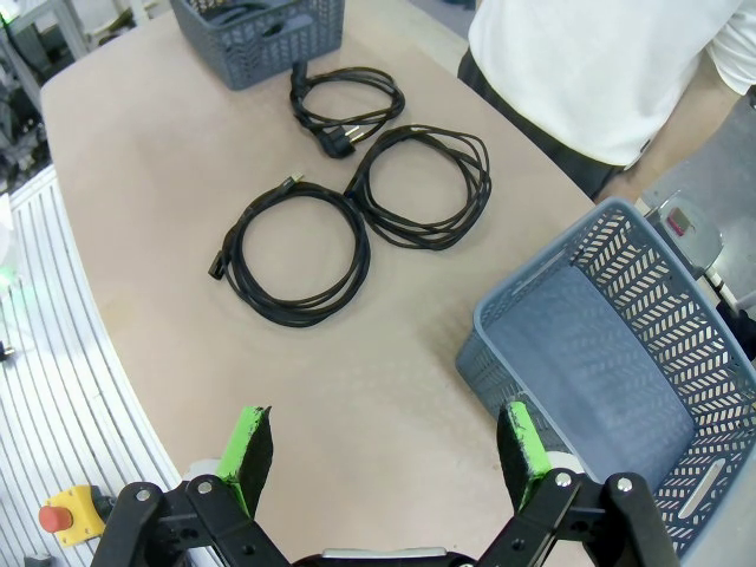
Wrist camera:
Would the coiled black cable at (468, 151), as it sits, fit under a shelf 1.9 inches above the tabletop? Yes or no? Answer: Yes.
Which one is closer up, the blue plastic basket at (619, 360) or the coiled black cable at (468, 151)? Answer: The blue plastic basket.
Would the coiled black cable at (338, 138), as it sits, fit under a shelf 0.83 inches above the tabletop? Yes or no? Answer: No.
